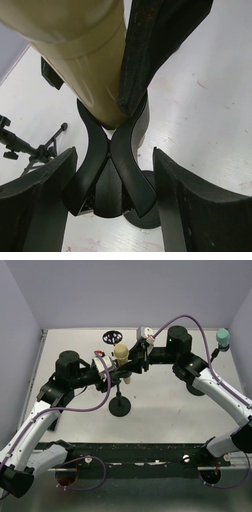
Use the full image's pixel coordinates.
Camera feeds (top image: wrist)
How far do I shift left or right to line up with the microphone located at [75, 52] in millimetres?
left by 10 millimeters

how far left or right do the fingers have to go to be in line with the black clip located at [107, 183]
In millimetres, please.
left by 2 millimeters

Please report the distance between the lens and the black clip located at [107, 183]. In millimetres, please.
108 millimeters

